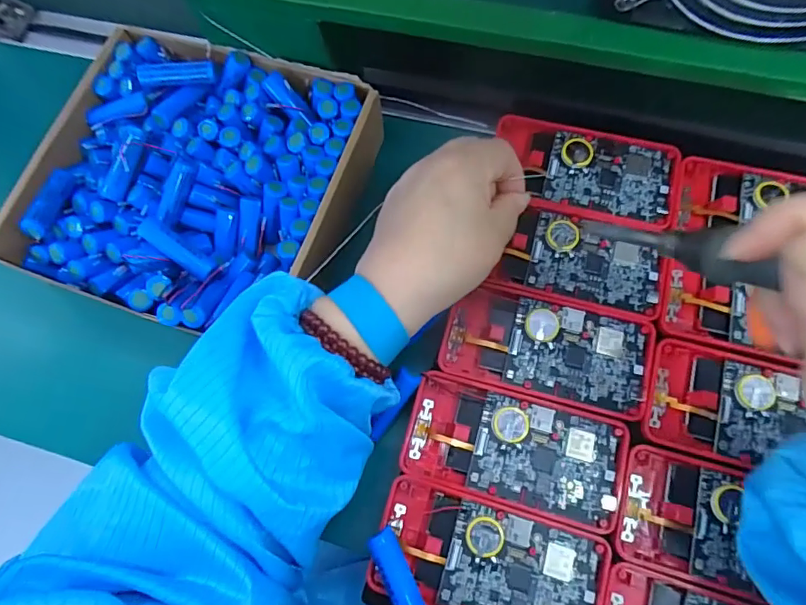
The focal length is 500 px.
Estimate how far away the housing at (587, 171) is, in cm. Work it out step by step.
Edges: (497, 136), (679, 171)
Physical size ≈ 12.6 cm
Apparent size = √((679 - 497)² + (171 - 136)²) = 185 px
Depth = focal length · physical size / apparent size = 500 · 12.6 / 185 = 34.1 cm
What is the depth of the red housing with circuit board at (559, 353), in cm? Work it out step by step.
Edges: (447, 321), (650, 374)
Physical size ≈ 12.9 cm
Apparent size = √((650 - 447)² + (374 - 321)²) = 210 px
Depth = focal length · physical size / apparent size = 500 · 12.9 / 210 = 30.7 cm
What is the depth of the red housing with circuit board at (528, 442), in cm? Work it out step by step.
Edges: (410, 422), (623, 482)
Physical size ≈ 12.9 cm
Apparent size = √((623 - 410)² + (482 - 422)²) = 221 px
Depth = focal length · physical size / apparent size = 500 · 12.9 / 221 = 29.2 cm
